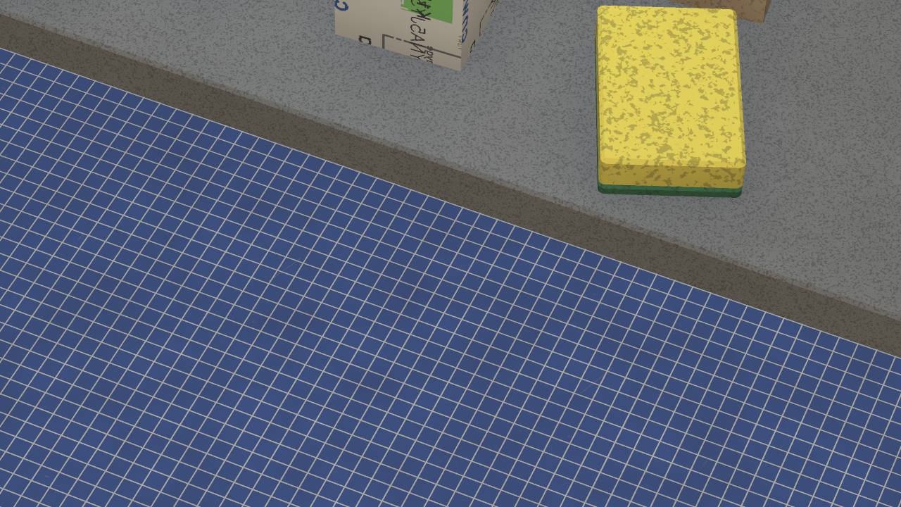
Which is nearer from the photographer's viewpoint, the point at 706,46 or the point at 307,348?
the point at 706,46

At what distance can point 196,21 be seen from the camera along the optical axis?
1457 mm

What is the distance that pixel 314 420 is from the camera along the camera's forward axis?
2.39m

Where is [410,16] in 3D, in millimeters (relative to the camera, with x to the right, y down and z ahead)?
(-21, -120, 1421)

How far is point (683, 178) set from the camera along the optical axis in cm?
137.4

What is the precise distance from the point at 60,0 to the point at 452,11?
214 millimetres

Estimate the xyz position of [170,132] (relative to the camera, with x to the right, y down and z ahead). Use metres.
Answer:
(-0.261, -0.112, 2.606)

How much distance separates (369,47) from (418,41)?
30 mm

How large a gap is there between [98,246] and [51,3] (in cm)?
106.4

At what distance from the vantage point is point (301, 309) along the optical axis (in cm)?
247.2

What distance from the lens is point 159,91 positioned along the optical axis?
57.13 inches

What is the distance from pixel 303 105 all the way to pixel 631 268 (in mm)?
1121

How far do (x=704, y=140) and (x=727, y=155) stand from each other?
0.048ft

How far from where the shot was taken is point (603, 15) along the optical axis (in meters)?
1.43

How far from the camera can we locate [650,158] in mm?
1368

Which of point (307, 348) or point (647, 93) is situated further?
point (307, 348)

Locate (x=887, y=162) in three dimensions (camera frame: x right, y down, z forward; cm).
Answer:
(22.0, -4.6, 140.4)

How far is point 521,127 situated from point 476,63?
1.98 inches

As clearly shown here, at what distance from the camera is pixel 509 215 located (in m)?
1.41

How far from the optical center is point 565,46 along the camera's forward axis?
1.45 meters
